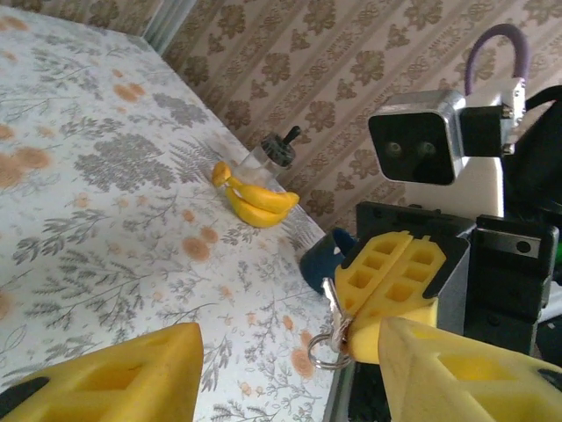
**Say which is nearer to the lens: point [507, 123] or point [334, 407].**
Looks like point [507, 123].

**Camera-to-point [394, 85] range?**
0.675 m, roughly.

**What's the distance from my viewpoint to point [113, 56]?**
About 0.609 m from the camera.

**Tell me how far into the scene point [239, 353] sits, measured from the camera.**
Roughly 0.383 m from the viewpoint.

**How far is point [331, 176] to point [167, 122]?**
Somewhere around 0.363 m.

